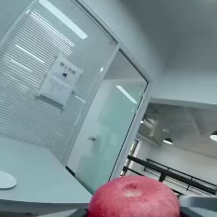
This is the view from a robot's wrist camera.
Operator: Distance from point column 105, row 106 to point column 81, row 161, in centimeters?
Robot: 90.8 cm.
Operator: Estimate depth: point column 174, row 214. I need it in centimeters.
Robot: 6.2 cm.
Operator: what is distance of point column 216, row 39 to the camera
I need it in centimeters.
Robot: 223.5 cm.
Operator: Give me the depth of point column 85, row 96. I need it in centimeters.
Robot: 181.4 cm.
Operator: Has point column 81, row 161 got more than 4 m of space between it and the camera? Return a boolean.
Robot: False
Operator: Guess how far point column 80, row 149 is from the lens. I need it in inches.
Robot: 79.0 in.
